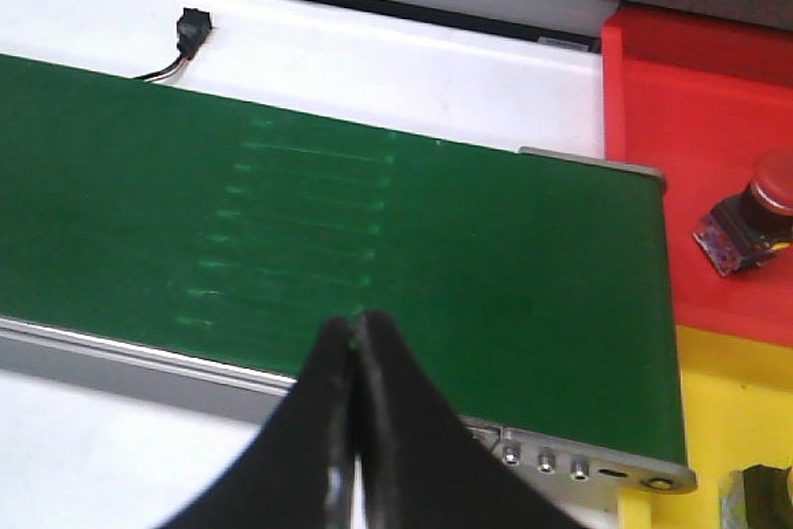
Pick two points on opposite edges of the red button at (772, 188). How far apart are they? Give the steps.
Real size ≈ 3.2 cm
Endpoints: (772, 151), (772, 210)
Apparent size = 210 − 151 = 59 px
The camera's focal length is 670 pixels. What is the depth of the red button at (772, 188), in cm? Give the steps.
Depth = focal length × real size / apparent size = 670 × 3.2 / 59 = 36.3 cm
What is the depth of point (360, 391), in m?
0.090
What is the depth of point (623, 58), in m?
0.511
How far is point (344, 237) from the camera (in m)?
0.327
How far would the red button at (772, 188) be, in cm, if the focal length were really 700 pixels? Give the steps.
Depth = focal length × real size / apparent size = 700 × 3.2 / 59 = 38.0 cm
